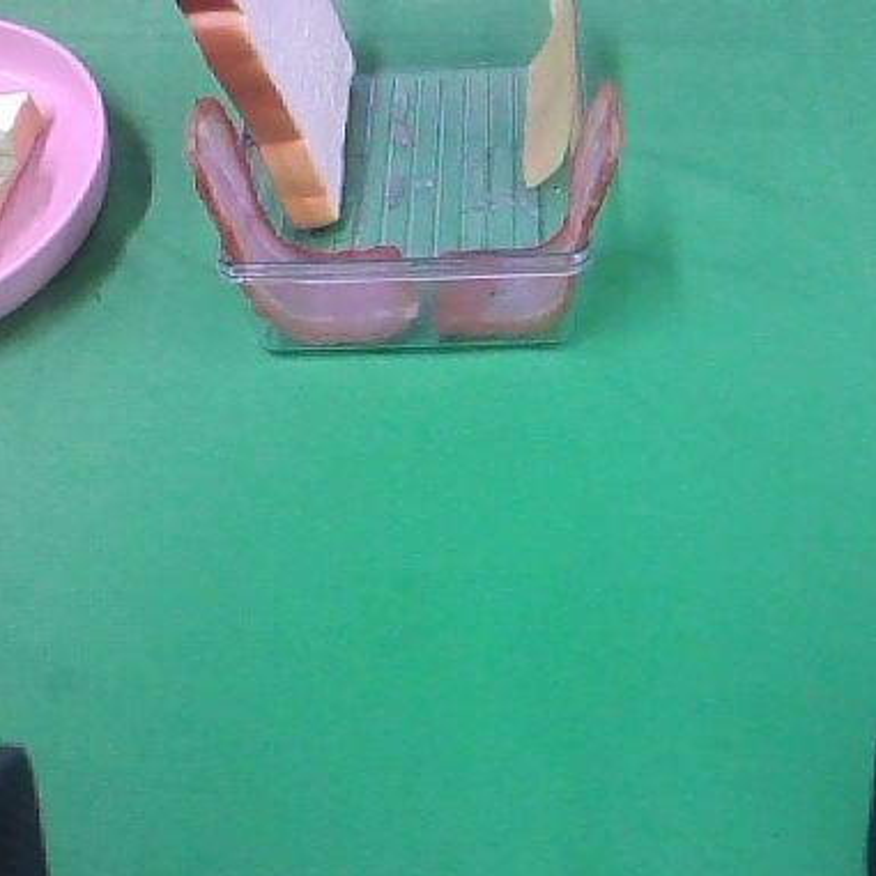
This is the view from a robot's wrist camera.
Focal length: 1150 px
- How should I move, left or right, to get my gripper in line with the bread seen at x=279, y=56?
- I'm going with left.
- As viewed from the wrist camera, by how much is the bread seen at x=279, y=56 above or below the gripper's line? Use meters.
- 0.076 m up.
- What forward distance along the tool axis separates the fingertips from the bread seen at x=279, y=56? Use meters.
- That'd be 0.361 m.
